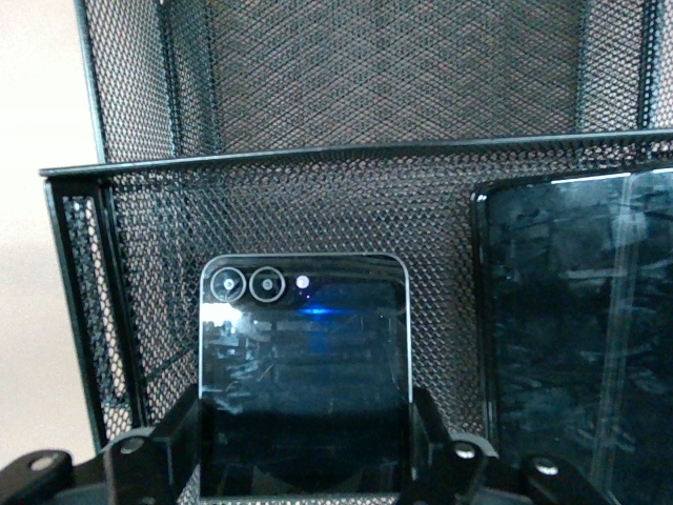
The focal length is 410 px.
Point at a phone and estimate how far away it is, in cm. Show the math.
Pixel: (305, 339)
Edge pixels: (199, 376), (410, 372)
Size in the image = sqrt((410 - 199)**2 + (376 - 372)**2) = 211 px
Actual size ~ 6.8 cm
Depth = focal length * actual size / size in the image = 410 * 6.8 / 211 = 13.2 cm
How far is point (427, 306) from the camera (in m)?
0.276
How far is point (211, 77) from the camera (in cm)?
26.1
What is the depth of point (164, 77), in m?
0.198
